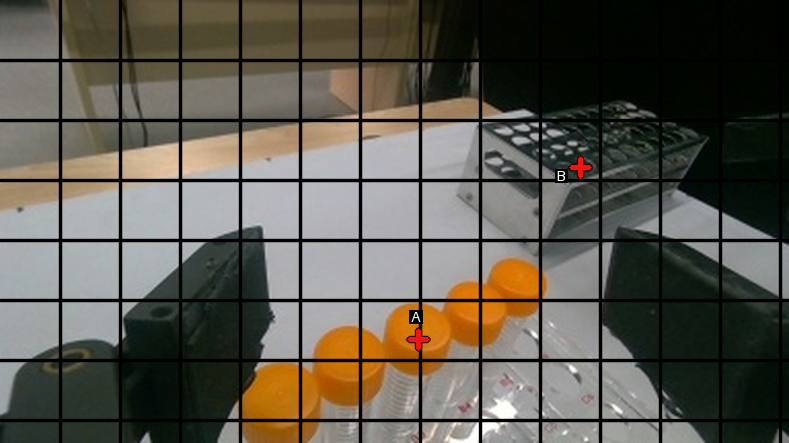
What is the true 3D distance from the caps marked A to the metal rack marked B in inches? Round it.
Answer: 11
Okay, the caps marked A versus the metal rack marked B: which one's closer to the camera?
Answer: caps
